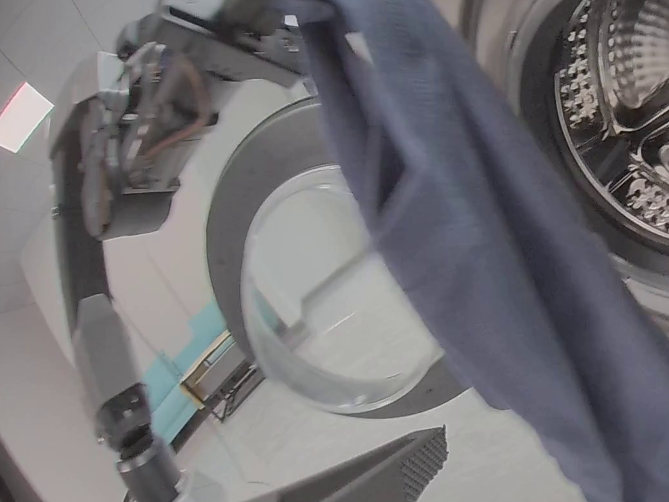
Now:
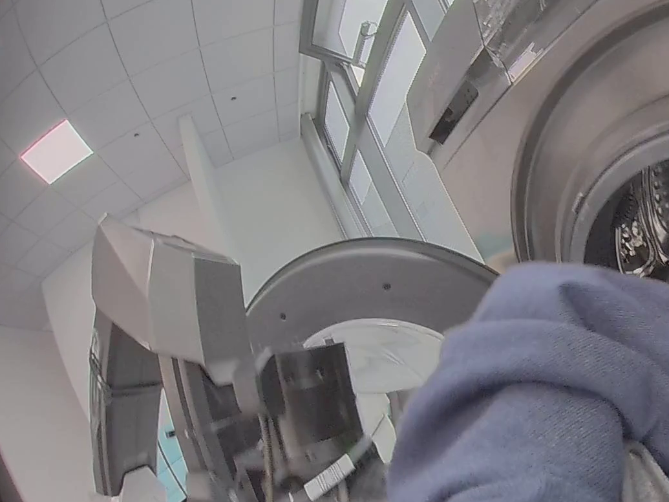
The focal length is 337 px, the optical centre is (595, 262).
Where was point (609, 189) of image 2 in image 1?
[535, 23]
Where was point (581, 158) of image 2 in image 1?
[515, 0]
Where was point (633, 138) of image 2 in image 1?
out of view
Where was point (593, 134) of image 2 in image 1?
out of view
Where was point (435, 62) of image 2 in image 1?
out of view
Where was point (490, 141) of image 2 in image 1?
out of view
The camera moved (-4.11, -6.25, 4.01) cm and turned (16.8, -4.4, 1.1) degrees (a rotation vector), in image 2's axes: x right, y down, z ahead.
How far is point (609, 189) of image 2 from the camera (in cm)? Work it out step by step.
Same point in image 1: (535, 23)
Lens distortion: too large to triangulate
Estimated depth: about 25.1 cm
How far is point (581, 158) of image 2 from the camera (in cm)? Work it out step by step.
Same point in image 1: (515, 0)
Lens distortion: too large to triangulate
Estimated depth: about 26.1 cm
